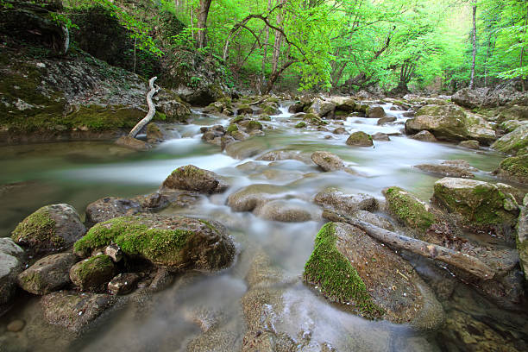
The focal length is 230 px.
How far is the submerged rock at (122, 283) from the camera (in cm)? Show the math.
Opposite edges: (107, 286), (140, 279)
Real size ≈ 28.1 cm
Apparent size = √((140 - 107)² + (286 - 279)²) = 34 px
Distance from the camera = focal length · real size / apparent size = 230 · 28.1 / 34 = 190.1 cm
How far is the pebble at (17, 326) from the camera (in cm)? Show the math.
Opposite edges: (6, 329), (25, 323)
Real size ≈ 13.2 cm
Apparent size = √((25 - 6)² + (329 - 323)²) = 20 px
Distance from the camera = focal length · real size / apparent size = 230 · 13.2 / 20 = 151.8 cm
